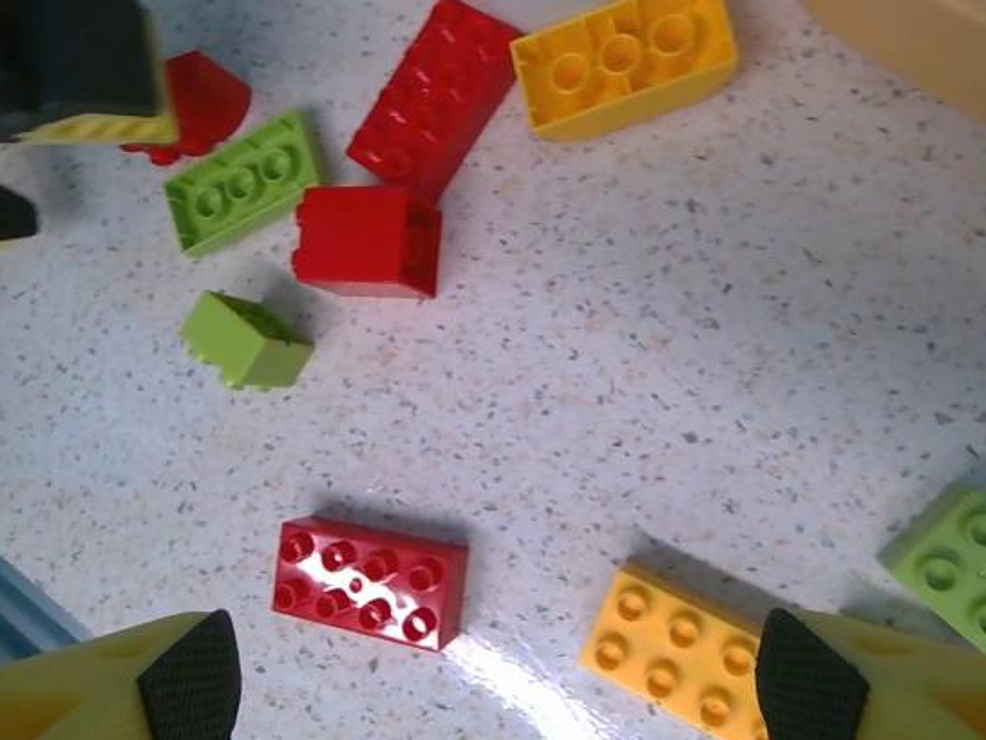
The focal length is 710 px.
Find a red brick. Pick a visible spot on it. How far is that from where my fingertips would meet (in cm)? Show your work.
Where the fingertips would meet: at (498, 646), depth ~ 9.3 cm
Red brick: at (369, 581), depth ~ 23.1 cm
Forward = object depth - fingertip depth = 23.1 - 9.3 = 13.8 cm
Right of the fingertips ~ -4.0 cm
Down from the fingertips ~ 3.0 cm
Distance = sqrt(forward**2 + right**2 + down**2) = sqrt(13.8**2 + (-4.0)**2 + 3.0**2) = 14.7 cm
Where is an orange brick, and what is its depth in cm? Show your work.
Pixel: (684, 657)
Opposite edges: (671, 713), (727, 611)
Apparent span = sqrt((727 - 671)**2 + (713 - 611)**2) = 116 px
Actual span ~ 3.3 cm
Depth = focal length * actual span / apparent span = 710 * 3.3 / 116 = 20.2 cm
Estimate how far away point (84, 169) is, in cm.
30.6
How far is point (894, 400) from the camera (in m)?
0.21
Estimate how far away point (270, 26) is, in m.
0.28
